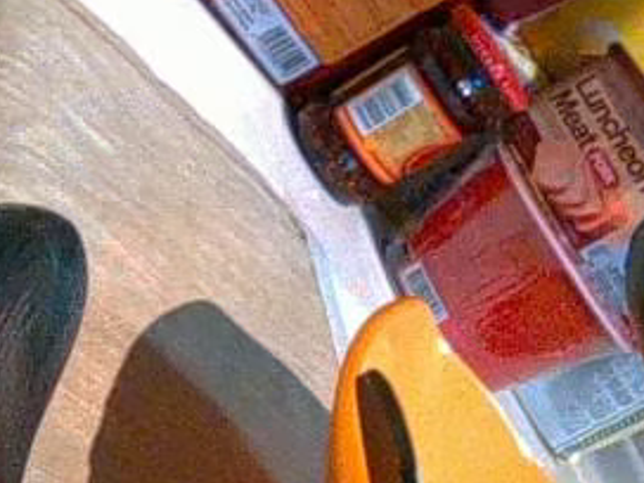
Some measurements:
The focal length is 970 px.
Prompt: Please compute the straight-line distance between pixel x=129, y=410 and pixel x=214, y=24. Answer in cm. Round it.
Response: 28 centimetres.

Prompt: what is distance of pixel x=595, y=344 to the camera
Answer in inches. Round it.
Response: 19 inches.

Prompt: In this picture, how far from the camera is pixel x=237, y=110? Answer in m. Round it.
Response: 0.42 metres.

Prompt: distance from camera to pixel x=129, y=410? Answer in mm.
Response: 220 millimetres.

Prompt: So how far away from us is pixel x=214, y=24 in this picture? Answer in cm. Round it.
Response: 46 centimetres.

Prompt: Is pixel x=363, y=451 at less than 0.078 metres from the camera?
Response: No.

